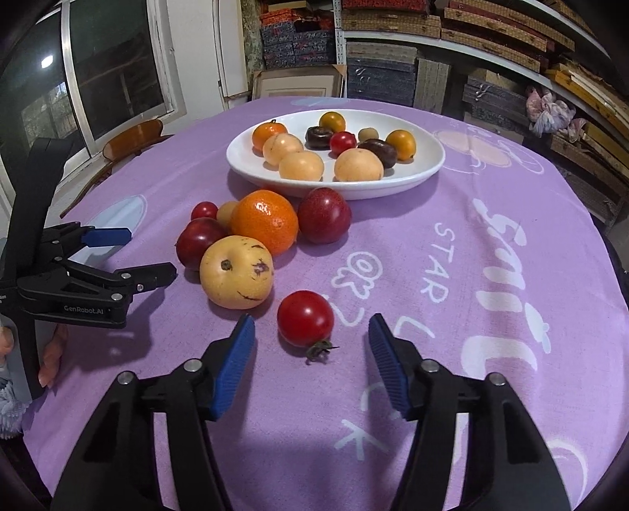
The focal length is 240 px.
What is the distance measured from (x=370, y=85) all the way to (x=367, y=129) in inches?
45.90

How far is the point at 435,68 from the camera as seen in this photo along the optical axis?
2.703 feet

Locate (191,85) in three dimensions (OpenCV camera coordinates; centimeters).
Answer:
(-71.2, -104.0, 103.3)

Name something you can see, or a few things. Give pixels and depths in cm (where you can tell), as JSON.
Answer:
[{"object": "white oval dish", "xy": [429, 169]}, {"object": "purple-clothed tabletop", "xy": [491, 354], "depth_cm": 11.3}, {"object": "small red cherry tomato", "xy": [306, 318], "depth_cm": 11.5}, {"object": "yellow speckled round fruit", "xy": [236, 271], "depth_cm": 12.6}]

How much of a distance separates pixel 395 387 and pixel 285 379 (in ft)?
0.218

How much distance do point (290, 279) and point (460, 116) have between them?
141.9cm

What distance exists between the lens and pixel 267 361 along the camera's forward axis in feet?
0.418

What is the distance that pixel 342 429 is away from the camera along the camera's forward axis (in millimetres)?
99

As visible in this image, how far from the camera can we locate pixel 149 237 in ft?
0.697

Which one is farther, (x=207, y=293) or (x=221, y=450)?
(x=207, y=293)

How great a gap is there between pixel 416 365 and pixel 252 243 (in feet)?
0.340

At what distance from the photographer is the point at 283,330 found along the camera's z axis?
0.120 m

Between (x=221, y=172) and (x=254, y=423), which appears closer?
(x=254, y=423)

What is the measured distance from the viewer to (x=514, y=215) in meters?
0.202

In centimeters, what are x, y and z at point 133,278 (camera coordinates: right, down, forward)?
(-11.7, 1.3, 12.8)

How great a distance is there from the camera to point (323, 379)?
119 mm

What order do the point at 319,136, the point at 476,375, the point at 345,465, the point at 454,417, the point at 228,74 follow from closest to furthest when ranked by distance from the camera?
the point at 454,417, the point at 345,465, the point at 476,375, the point at 319,136, the point at 228,74

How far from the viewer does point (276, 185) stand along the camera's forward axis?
19.1 centimetres
